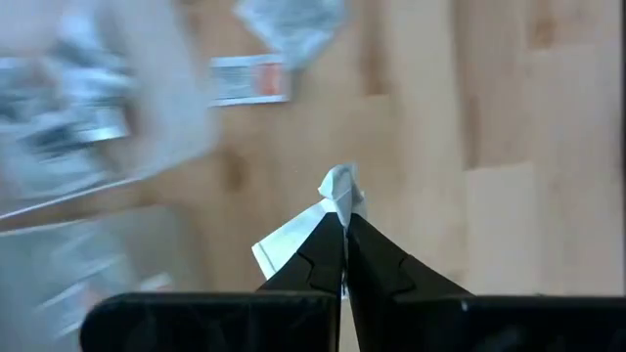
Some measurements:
Input: 30 cm — is the spot at (590, 230) closer than that to the camera? (yes/no)
Output: Yes
Input: Camera-to-spot at (83, 146) range in centimetres?
Output: 23.8
Input: Where along the depth axis is the spot at (33, 43), counting from the camera in centimetres?
Output: 23.0
Input: Tell me the distance between the spot at (494, 271) and the spot at (381, 31). Report lengths in centimetres.
Output: 18.8
Input: Estimate how far the spot at (590, 230) lies from the spot at (147, 69) in the physical scene. Report lengths in centimetres.
Output: 33.6
Input: Measure how far the spot at (83, 146) and the spot at (33, 43) are from each other. Report lengths in centimetres.
Output: 8.1
Input: Along the viewing direction, how far away is the spot at (381, 31) in centimetres?
Output: 21.8
Input: Please tell me the depth of the spot at (375, 41) as seen from the camera. Report lengths in centimetres.
Output: 22.0
